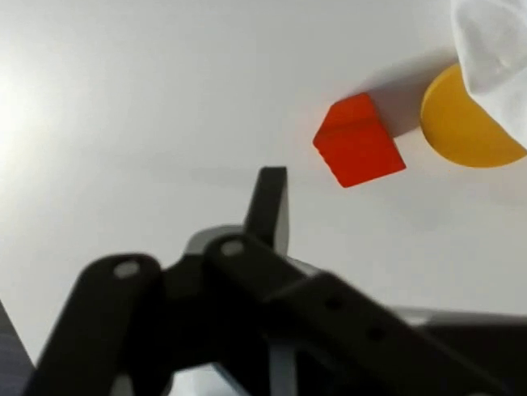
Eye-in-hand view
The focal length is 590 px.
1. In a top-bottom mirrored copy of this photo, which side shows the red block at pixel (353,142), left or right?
Right.
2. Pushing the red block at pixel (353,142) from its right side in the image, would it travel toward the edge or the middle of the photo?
The middle.
